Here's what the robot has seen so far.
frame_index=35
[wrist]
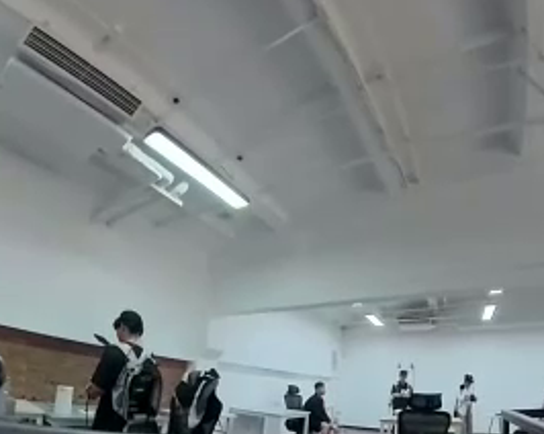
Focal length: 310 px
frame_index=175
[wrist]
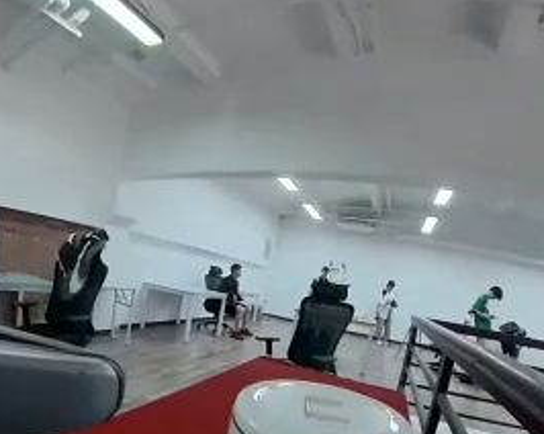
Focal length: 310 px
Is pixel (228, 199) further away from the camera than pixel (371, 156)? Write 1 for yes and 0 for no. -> 1
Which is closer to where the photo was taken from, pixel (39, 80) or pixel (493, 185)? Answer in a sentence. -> Pixel (39, 80) and pixel (493, 185) differ in depth, and the closer of them is pixel (493, 185).
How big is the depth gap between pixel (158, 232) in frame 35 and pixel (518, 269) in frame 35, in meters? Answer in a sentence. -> Along the depth axis, pixel (158, 232) in frame 35 lies beyond pixel (518, 269) in frame 35 by 1.43 meters.
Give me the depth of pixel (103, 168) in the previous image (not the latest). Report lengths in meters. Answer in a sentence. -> Seen from the camera, pixel (103, 168) in the previous image (not the latest) lies at a depth of 2.95 meters.
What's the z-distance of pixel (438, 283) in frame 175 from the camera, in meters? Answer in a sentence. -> Pixel (438, 283) in frame 175 appears at a camera distance of 5.11 meters.
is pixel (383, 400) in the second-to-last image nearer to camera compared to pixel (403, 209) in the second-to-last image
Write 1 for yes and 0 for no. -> 0
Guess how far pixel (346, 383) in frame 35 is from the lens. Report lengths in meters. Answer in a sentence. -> Pixel (346, 383) in frame 35 has a depth from the camera of 5.44 meters.
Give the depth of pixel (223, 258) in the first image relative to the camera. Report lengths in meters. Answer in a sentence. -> From the lens, pixel (223, 258) in the first image is about 4.25 meters away.
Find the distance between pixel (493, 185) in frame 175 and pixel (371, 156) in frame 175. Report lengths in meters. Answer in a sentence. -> In the real scene, pixel (493, 185) in frame 175 and pixel (371, 156) in frame 175 are separated by 1.04 meters, point to point.
